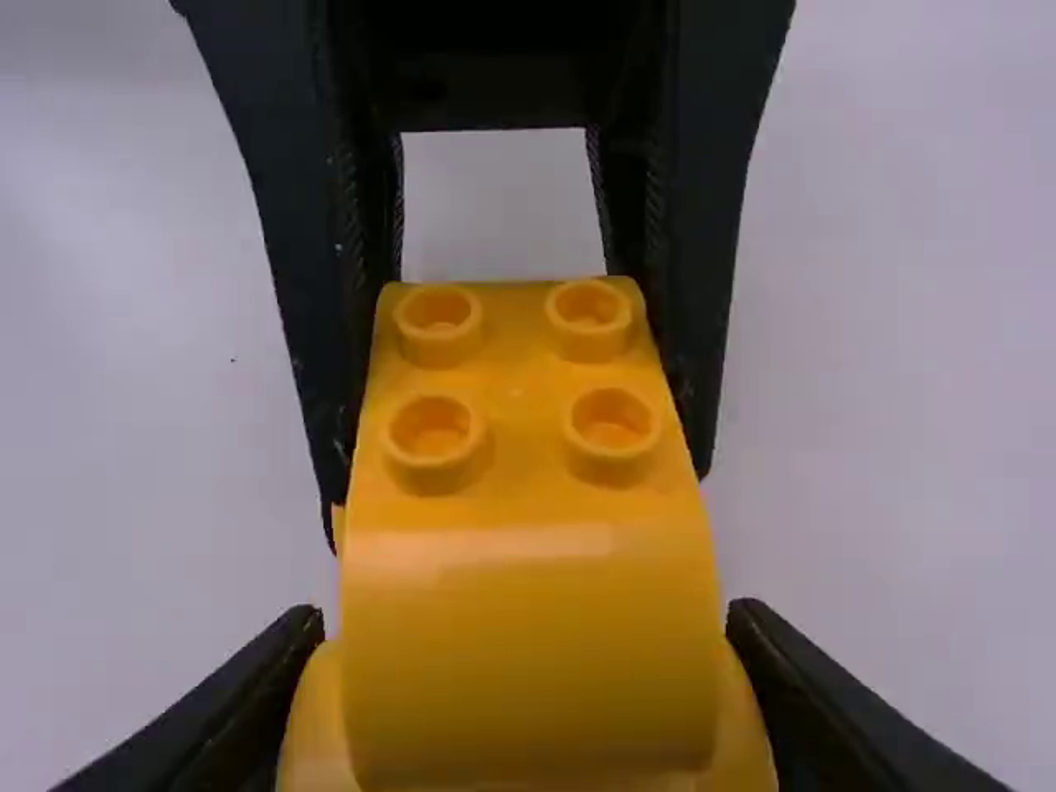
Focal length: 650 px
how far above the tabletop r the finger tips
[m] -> The tips are 0.017 m up.
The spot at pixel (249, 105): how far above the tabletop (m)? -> Its height is 0.083 m.
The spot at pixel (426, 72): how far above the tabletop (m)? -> Its height is 0.065 m.
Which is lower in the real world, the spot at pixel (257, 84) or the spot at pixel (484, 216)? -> It's the spot at pixel (484, 216).
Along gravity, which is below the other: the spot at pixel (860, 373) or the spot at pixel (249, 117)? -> The spot at pixel (860, 373) is lower.
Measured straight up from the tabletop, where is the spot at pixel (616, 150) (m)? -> It's 0.060 m up.
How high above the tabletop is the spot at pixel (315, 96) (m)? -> Its height is 0.083 m.
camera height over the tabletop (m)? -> The camera is at 0.111 m.
